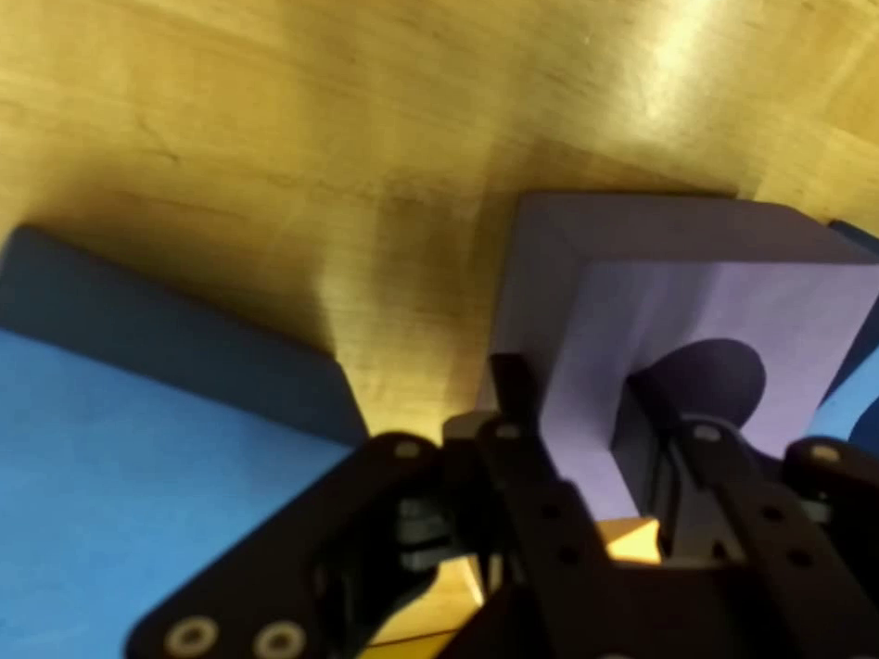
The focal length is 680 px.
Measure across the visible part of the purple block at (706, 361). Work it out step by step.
True size ~ 8.3 cm
Opposite edges: (492, 350), (837, 368)
Size in the image = sqrt((837 - 492)**2 + (368 - 350)**2) = 345 px
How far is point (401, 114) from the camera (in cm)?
14.8
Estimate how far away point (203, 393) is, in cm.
12.6
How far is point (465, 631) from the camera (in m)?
0.08
